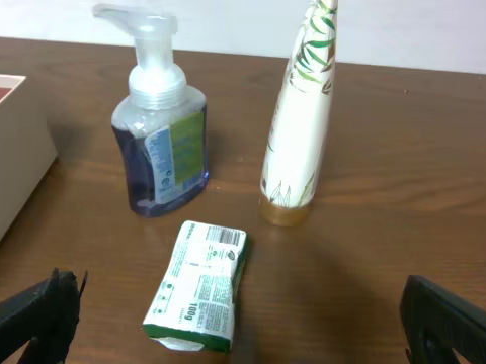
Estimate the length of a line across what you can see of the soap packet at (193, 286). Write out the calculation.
Physical size ≈ 4.9 cm
Opposite edges: (162, 282), (235, 293)
Apparent size = √((235 − 162)² + (293 − 282)²) = 74 px
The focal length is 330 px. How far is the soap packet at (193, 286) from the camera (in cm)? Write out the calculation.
Depth = focal length × physical size / apparent size = 330 × 4.9 / 74 = 21.9 cm
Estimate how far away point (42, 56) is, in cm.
54.2
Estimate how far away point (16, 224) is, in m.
0.285
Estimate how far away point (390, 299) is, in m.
0.249
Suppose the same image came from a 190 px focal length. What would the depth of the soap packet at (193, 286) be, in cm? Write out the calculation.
Depth = focal length × physical size / apparent size = 190 × 4.9 / 74 = 12.6 cm
